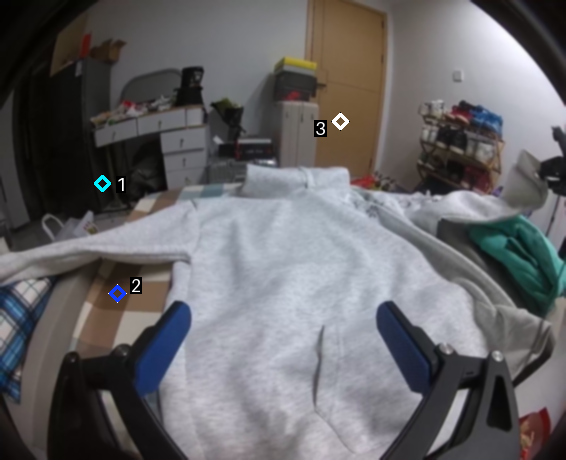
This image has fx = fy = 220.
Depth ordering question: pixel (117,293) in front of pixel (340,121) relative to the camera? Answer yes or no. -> Yes.
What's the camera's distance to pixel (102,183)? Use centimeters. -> 130.1
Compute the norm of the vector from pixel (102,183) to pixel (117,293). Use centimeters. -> 173.9
